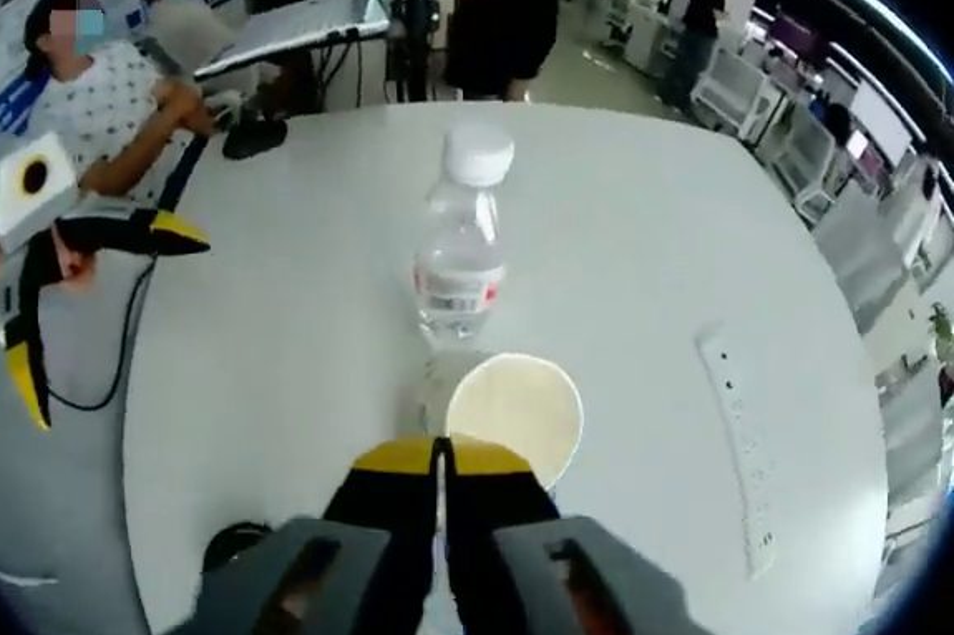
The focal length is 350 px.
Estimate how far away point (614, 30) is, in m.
2.96
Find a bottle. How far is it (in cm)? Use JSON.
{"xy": [458, 259], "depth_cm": 18.0}
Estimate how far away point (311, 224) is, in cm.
34.3
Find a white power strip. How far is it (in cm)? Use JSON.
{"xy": [712, 339], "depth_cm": 29.1}
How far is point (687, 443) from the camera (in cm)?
23.2
